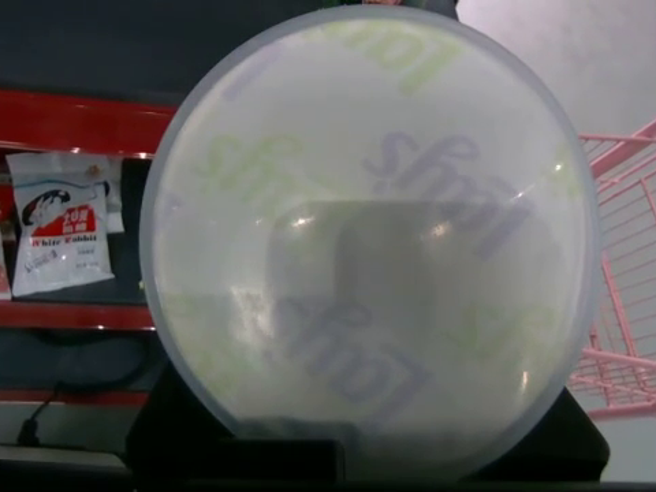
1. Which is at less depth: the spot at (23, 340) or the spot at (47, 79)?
The spot at (47, 79).
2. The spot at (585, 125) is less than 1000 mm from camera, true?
Nope.
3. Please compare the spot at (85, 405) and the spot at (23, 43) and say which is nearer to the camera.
The spot at (23, 43).
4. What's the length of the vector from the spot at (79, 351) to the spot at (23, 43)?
~858 mm.
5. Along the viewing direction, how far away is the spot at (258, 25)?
~360 mm.
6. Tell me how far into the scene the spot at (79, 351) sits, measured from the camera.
~983 mm.
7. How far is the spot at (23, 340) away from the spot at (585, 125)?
~2146 mm.
